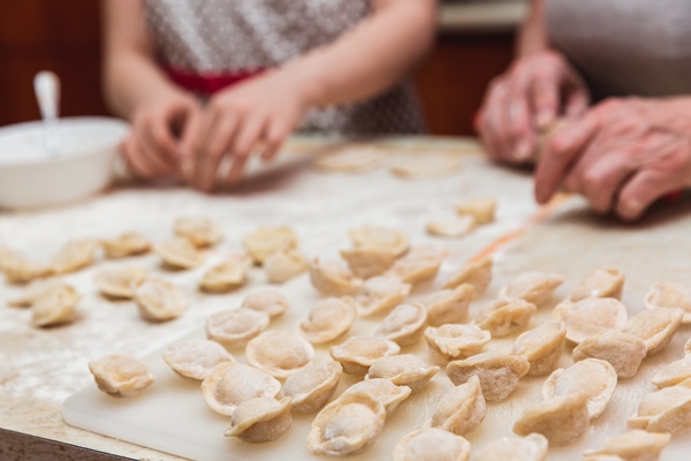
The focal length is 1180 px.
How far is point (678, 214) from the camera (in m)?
0.969
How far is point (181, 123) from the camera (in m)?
1.203
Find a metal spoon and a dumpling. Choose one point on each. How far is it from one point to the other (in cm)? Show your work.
Metal spoon: pixel (48, 110), depth ≈ 116.6 cm
Dumpling: pixel (491, 372), depth ≈ 74.0 cm
Difference across the image ≈ 43.9 cm
Depth difference = 116.6 - 74.0 = 42.6 cm
Total distance = √(difference across the image² + depth difference²) = √(43.9² + 42.6²) = 61.2 cm
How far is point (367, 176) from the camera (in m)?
1.161
